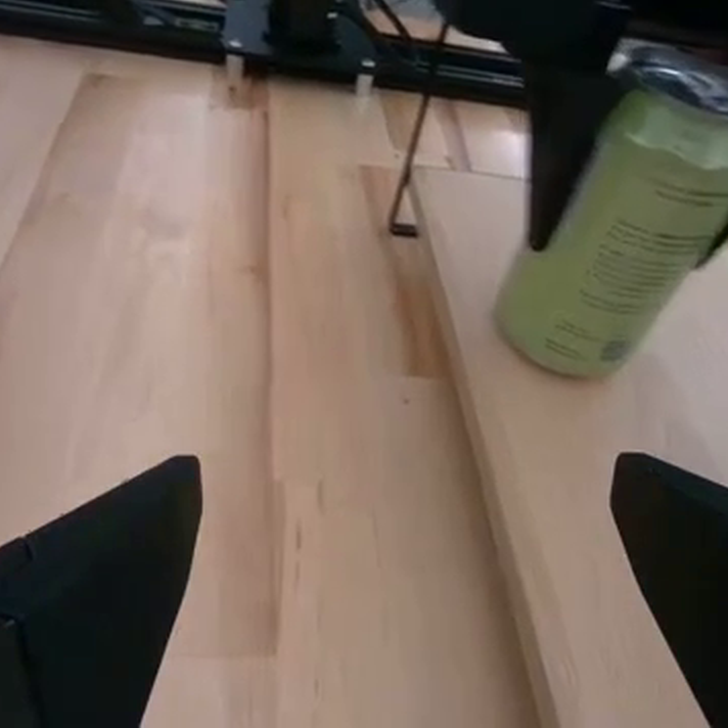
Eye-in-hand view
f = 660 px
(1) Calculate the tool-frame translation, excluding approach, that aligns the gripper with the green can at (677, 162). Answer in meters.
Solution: 0.096 m right / 0.042 m up.
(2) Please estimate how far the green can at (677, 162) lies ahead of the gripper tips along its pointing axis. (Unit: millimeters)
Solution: 131 mm.
